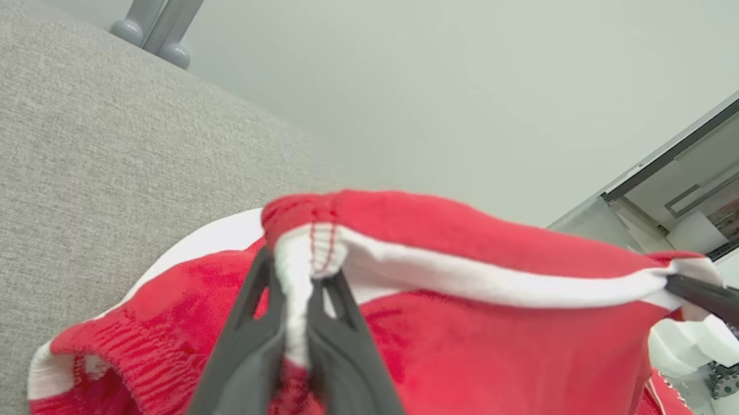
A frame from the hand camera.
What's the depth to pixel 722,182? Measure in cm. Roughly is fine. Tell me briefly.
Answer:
Pixel 722,182 has a depth from the camera of 494 cm.
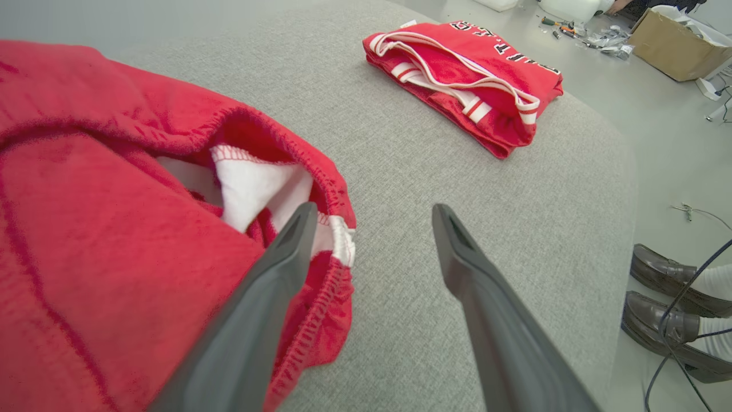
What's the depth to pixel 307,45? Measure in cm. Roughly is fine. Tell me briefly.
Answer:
Pixel 307,45 has a depth from the camera of 30 cm.
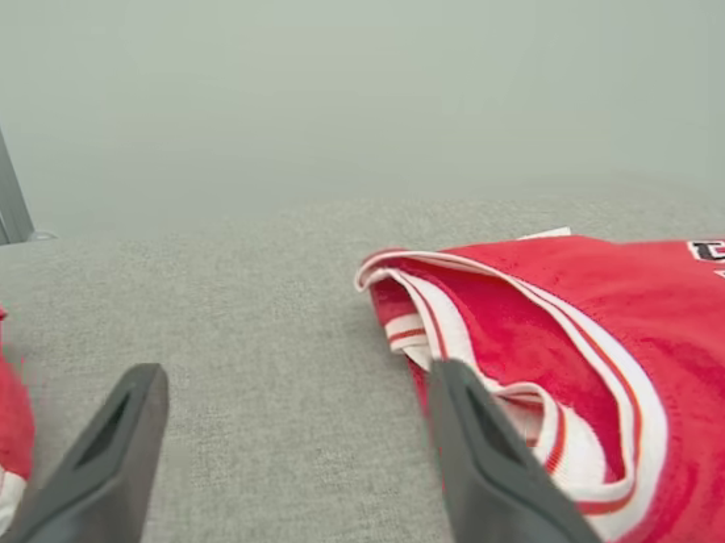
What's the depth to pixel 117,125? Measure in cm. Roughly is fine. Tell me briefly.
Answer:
Pixel 117,125 has a depth from the camera of 70 cm.
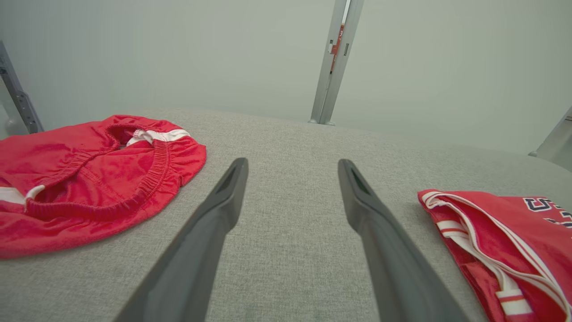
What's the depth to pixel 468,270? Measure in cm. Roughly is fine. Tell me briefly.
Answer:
Pixel 468,270 has a depth from the camera of 20 cm.
